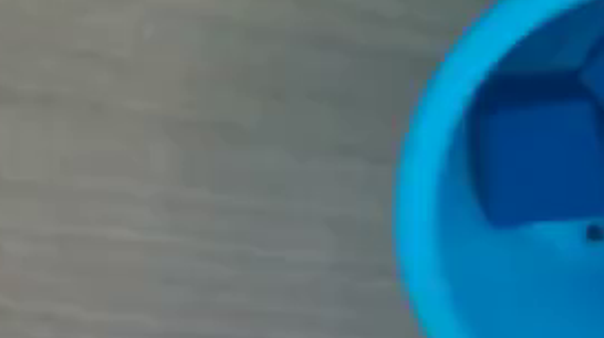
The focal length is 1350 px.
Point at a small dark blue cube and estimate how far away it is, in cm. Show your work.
Position in the image: (538, 144)
Edge pixels: (534, 75), (545, 218)
Size in the image = √((545 - 534)² + (218 - 75)²) = 143 px
Real size ≈ 3.1 cm
Depth = focal length · real size / size in the image = 1350 · 3.1 / 143 = 29.3 cm
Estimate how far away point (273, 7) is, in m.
0.304
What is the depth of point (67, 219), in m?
0.322
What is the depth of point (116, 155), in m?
0.317
